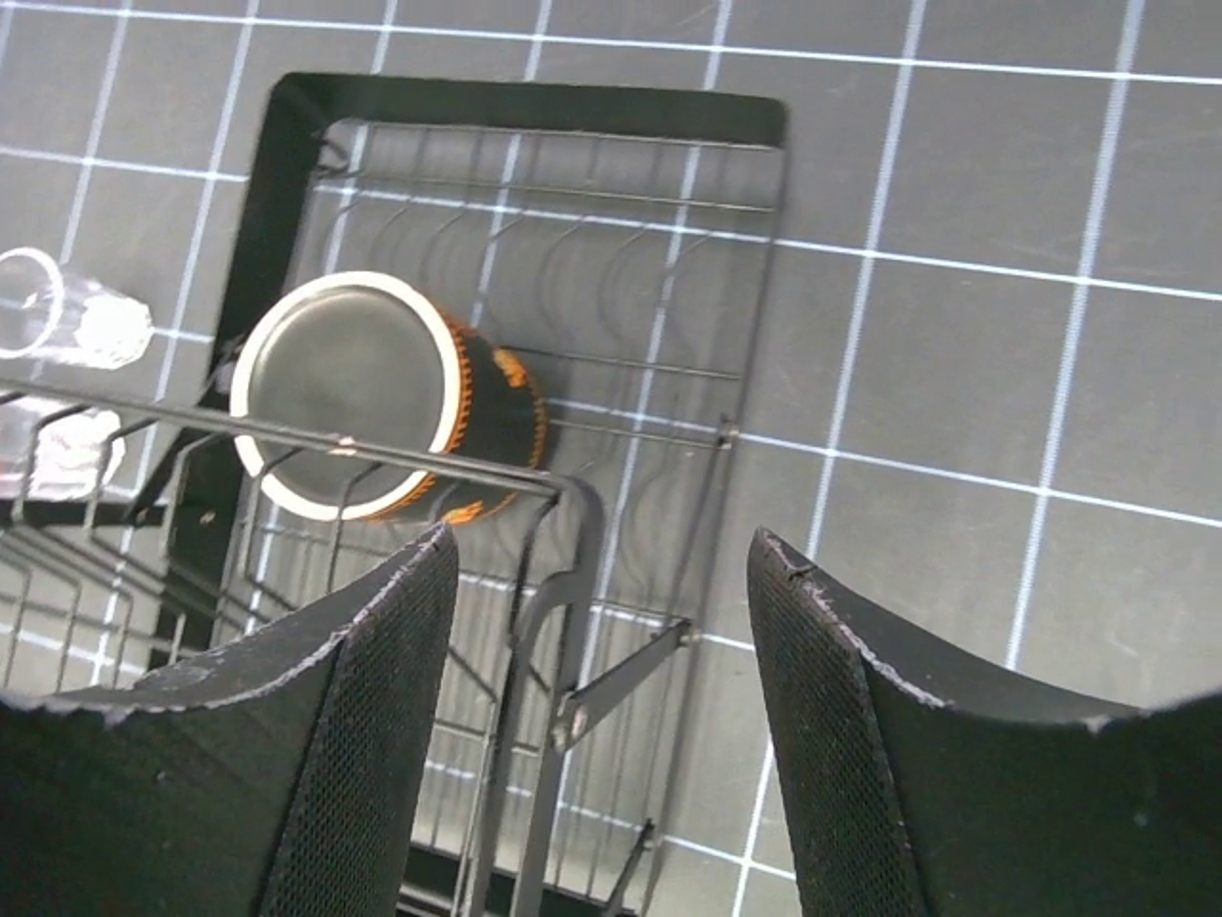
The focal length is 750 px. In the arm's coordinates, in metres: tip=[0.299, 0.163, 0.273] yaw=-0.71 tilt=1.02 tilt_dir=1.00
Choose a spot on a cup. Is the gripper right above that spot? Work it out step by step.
Cup: pixel (62, 316)
Spot straight below the gripper: (717, 553)
Gap right in the image ≈ -0.362 m
Gap up in the image ≈ 0.132 m
Image right, in the arm's axes = (cos(yaw), sin(yaw)) = (cos(-0.71), sin(-0.71)) = (0.758, -0.652)
Image up, in the arm's axes = (-sin(yaw), cos(yaw)) = (0.652, 0.758)
Move = gap right × image right + gap up × image up = -0.362 × (0.758, -0.652) + 0.132 × (0.652, 0.758) = (-0.188, 0.336) m
Target = tip + move = (0.299, 0.163) + (-0.188, 0.336) = (0.111, 0.499) m
Distance to move = √((-0.188)² + 0.336²) = 0.385 m
Lined up (within 0.02 m)? 0.385 ≥ 0.02, so no
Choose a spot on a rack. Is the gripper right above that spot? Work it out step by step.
Rack: pixel (592, 224)
Spot straight below the gripper: (717, 553)
Gap right in the image ≈ -0.067 m
Gap up in the image ≈ 0.187 m
Image right, in the arm's axes = (cos(yaw), sin(yaw)) = (cos(-0.71), sin(-0.71)) = (0.758, -0.652)
Image up, in the arm's axes = (-sin(yaw), cos(yaw)) = (0.652, 0.758)
Move = gap right × image right + gap up × image up = -0.067 × (0.758, -0.652) + 0.187 × (0.652, 0.758) = (0.071, 0.185) m
Target = tip + move = (0.299, 0.163) + (0.071, 0.185) = (0.370, 0.348) m
Distance to move = √(0.071² + 0.185²) = 0.198 m
Lined up (within 0.02 m)? 0.198 ≥ 0.02, so no
